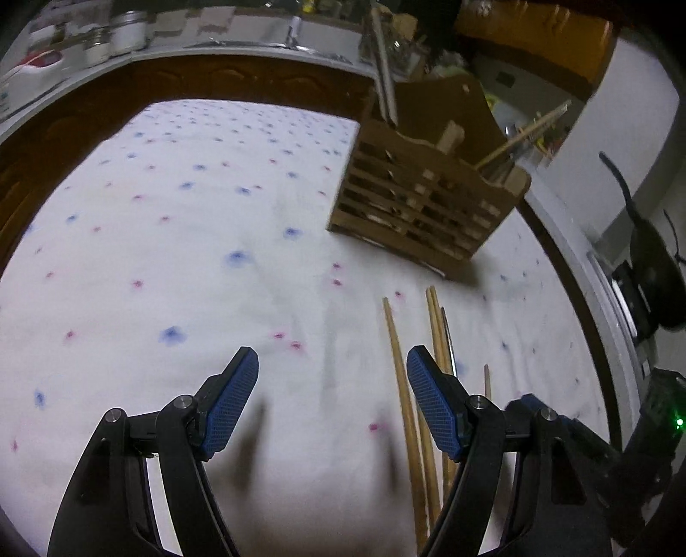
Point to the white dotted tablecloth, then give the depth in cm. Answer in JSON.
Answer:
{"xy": [172, 257], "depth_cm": 18.2}

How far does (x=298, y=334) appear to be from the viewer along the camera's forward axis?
0.582ft

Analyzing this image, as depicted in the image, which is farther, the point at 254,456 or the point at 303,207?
the point at 303,207

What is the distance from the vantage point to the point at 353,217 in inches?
9.14

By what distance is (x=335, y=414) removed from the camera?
0.498 ft

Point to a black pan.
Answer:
(656, 274)

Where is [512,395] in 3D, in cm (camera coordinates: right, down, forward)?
(17.3, 10.8, 19.0)

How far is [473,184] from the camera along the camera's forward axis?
174mm

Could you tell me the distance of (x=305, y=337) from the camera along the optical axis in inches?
6.99

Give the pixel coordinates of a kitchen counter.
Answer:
(240,51)

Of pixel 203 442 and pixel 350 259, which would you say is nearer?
pixel 203 442

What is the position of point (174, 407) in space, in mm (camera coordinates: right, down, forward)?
(-51, 41, 68)

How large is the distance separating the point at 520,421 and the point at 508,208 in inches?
6.98

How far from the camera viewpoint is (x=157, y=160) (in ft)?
0.81

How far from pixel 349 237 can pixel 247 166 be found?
0.15 m

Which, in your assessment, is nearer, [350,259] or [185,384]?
[185,384]

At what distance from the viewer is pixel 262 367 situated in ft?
0.52

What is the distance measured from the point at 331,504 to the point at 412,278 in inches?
7.82

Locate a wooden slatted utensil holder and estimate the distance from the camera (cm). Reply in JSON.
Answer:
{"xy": [425, 202], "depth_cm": 20.0}

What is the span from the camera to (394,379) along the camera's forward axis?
0.18 m

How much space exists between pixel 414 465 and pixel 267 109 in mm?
547
